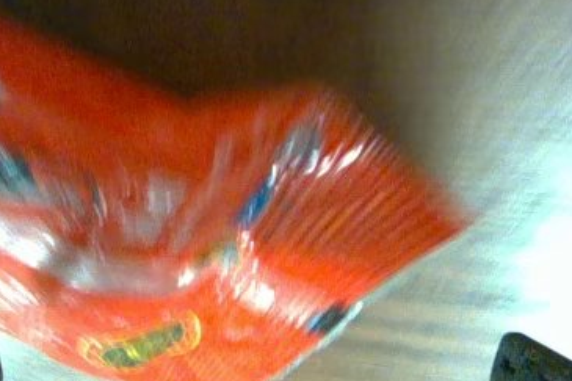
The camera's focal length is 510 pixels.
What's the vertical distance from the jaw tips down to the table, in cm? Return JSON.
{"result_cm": 3.3}
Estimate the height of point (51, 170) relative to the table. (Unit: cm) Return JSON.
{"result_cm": 2.5}
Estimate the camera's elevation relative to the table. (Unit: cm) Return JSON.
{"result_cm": 9.7}
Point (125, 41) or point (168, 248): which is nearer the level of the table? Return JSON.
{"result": "point (125, 41)"}
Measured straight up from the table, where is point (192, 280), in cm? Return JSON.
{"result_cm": 2.3}
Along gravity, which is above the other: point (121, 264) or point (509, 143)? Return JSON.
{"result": "point (121, 264)"}
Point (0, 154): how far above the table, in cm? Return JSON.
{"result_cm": 2.6}
